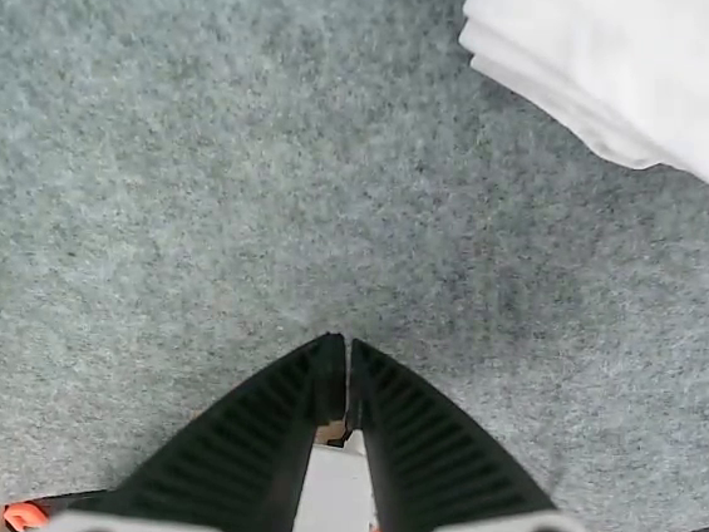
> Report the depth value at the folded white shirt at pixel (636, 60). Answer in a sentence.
The distance between the lens and the folded white shirt at pixel (636, 60) is 13.1cm.
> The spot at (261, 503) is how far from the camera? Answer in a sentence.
The estimated depth of the spot at (261, 503) from the camera is 8.8cm.
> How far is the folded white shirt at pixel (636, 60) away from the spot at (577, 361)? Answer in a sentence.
From the folded white shirt at pixel (636, 60) to the spot at (577, 361) it is 12.3cm.
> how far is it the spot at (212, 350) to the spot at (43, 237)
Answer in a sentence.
distance from the spot at (212, 350) to the spot at (43, 237) is roughly 7.4cm
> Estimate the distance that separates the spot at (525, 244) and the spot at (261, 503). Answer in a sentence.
The 3D distance between the spot at (525, 244) and the spot at (261, 503) comes to 13.3cm.
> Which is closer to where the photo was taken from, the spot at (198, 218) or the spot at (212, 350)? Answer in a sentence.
Comparing the spot at (198, 218) and the spot at (212, 350), the smaller distance from the camera belongs to the spot at (198, 218).
